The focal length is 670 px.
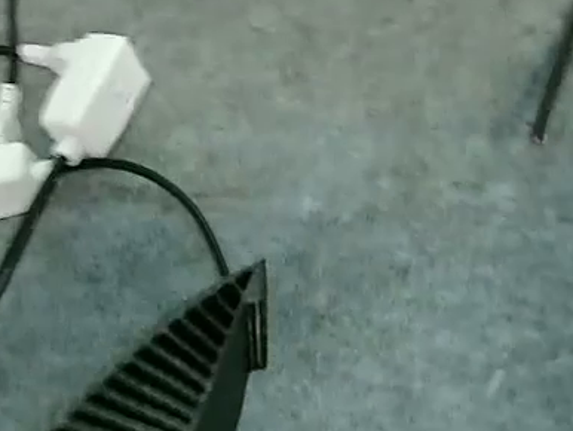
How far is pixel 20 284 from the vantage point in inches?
10.66

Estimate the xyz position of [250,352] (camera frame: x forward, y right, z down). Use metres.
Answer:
(0.122, -0.007, 0.025)

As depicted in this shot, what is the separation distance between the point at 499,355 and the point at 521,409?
0.02m

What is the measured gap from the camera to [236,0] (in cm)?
30.6

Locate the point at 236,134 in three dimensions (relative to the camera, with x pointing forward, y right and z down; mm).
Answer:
(275, -21, -33)

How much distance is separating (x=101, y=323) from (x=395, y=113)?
138 mm

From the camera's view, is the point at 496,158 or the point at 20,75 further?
the point at 20,75

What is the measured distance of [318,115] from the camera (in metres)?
0.27

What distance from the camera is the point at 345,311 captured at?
233 mm

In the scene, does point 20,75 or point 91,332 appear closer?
point 91,332

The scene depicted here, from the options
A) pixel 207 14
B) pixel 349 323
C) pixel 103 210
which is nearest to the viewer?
pixel 349 323

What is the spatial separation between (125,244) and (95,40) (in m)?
0.09

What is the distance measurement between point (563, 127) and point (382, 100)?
68 mm

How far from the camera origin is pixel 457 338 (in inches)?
8.68

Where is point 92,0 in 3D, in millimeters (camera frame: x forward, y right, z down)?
(328, -95, -106)

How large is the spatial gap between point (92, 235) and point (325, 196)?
0.10m

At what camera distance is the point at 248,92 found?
0.28 m

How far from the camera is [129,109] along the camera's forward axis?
28.7cm

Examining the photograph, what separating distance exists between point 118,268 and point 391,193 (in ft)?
0.36

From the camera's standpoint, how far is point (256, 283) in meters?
0.12

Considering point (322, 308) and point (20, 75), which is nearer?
point (322, 308)

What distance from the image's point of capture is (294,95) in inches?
10.86

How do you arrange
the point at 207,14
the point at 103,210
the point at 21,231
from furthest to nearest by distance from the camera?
the point at 207,14 → the point at 103,210 → the point at 21,231
